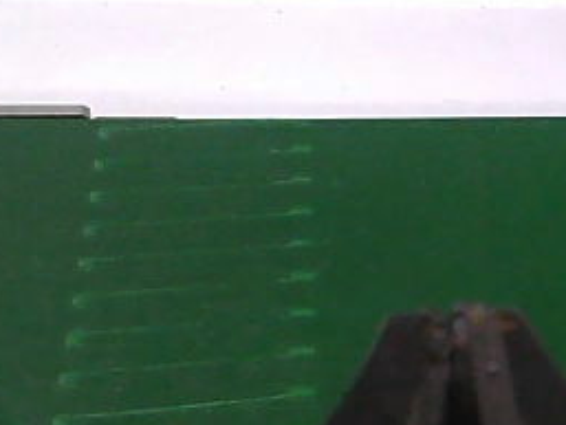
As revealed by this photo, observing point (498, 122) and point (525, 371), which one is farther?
point (498, 122)

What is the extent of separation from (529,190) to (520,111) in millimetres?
126

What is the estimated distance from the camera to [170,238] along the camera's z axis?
39.5 cm

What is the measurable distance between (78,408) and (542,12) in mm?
335

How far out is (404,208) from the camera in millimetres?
401

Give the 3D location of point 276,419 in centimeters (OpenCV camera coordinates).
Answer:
(-0.1, 6.5, 35.1)

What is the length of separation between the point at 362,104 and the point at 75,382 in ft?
0.72

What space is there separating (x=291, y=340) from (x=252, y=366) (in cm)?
1.6

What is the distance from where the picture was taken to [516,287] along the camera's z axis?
0.38 meters

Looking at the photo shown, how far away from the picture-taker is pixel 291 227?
1.304 ft

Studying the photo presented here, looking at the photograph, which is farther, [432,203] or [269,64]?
[269,64]

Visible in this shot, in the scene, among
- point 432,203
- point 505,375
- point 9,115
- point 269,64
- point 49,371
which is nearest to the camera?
point 505,375

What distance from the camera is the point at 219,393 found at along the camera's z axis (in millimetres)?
357

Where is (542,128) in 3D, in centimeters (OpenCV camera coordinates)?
(10.3, -3.3, 42.4)

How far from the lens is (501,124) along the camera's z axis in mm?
426

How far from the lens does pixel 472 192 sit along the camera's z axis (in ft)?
1.33

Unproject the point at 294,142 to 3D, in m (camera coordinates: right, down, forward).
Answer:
(0.004, -0.027, 0.422)

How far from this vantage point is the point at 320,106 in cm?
52.5

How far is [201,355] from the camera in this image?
366 millimetres

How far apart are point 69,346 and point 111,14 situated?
243 millimetres

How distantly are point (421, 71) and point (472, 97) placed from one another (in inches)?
1.17

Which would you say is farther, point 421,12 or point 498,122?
point 421,12

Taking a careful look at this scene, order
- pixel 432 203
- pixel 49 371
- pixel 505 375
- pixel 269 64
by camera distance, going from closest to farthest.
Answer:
1. pixel 505 375
2. pixel 49 371
3. pixel 432 203
4. pixel 269 64
